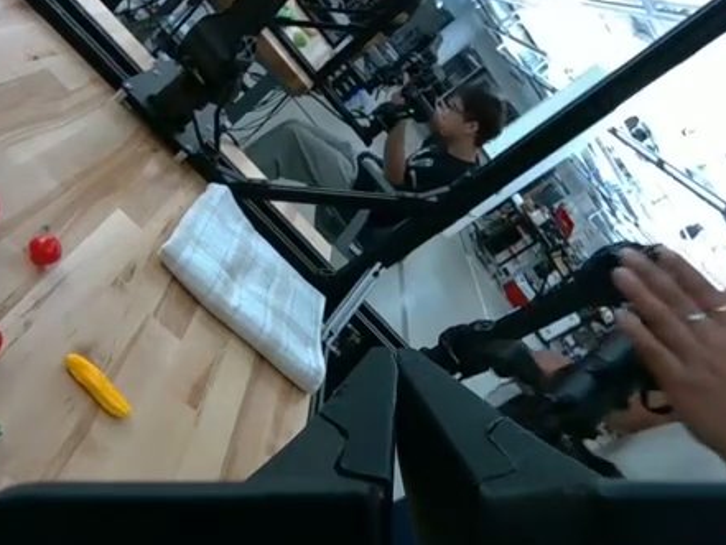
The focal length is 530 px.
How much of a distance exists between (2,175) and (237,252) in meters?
0.269

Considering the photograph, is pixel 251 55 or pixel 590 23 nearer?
pixel 251 55

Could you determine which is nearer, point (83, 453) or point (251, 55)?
point (83, 453)

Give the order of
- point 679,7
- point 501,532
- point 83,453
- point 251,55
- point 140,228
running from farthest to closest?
point 679,7, point 251,55, point 140,228, point 83,453, point 501,532

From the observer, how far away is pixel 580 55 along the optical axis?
468.7cm

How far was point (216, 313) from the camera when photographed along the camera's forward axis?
0.599 metres

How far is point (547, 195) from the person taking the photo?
4.932 meters

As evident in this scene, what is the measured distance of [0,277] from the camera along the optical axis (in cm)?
41.3

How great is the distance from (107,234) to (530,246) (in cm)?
475.0

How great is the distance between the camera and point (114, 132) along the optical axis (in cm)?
65.9

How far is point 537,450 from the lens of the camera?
0.065 meters

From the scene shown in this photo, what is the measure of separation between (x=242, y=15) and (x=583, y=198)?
4704 mm

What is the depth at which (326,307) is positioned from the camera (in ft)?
2.687

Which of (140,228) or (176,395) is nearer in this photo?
(176,395)

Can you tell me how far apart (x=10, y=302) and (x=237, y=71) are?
1.412 ft

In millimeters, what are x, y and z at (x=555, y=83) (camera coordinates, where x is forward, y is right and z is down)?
(4739, 1696, -1668)

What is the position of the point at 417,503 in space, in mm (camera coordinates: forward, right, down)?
(84, 9, 36)

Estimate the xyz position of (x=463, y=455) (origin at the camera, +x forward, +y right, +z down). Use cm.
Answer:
(6.4, 1.2, 2.2)

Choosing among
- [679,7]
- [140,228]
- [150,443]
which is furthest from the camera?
[679,7]

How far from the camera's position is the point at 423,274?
4.099 metres

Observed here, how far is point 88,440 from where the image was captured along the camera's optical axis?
39.2 cm

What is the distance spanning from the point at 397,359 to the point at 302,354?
56.2 cm

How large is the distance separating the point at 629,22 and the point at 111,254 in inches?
201.24
